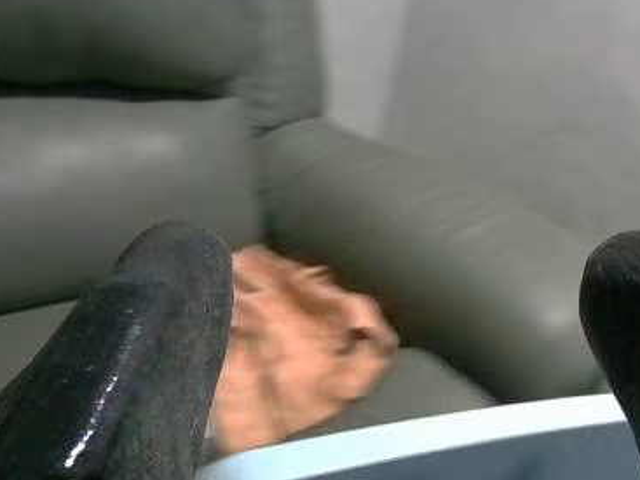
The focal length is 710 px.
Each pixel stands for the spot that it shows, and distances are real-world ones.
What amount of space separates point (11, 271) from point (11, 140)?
15.8 centimetres

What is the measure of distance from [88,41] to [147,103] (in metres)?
0.114

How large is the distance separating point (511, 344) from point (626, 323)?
73.1 centimetres

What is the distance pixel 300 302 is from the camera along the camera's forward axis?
34.67 inches

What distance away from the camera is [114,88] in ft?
3.100

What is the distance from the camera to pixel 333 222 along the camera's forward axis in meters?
0.963

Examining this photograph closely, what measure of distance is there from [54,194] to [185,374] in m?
0.854

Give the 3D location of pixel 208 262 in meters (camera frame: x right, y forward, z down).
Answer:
(-0.014, 0.093, 0.003)

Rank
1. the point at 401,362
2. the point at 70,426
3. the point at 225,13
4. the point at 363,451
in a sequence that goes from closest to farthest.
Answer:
the point at 70,426 < the point at 363,451 < the point at 401,362 < the point at 225,13

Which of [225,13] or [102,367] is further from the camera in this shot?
[225,13]

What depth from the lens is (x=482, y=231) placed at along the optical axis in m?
0.878

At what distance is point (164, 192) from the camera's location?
36.93 inches

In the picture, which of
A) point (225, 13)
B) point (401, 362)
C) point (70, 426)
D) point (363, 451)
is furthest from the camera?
point (225, 13)

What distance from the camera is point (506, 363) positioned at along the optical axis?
791 millimetres

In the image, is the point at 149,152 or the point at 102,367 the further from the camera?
the point at 149,152

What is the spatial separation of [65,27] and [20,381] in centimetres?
89.4

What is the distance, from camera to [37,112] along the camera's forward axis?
35.25 inches

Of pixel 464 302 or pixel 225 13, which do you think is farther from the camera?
pixel 225 13

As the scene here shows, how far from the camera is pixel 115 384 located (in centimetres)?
6.5

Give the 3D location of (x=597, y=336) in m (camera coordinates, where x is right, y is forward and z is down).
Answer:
(0.040, 0.099, 0.014)

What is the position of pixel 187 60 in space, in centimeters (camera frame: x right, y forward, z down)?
(-17.8, 96.0, -24.4)

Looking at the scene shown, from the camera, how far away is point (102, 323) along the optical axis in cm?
7.2

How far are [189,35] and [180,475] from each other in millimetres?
930
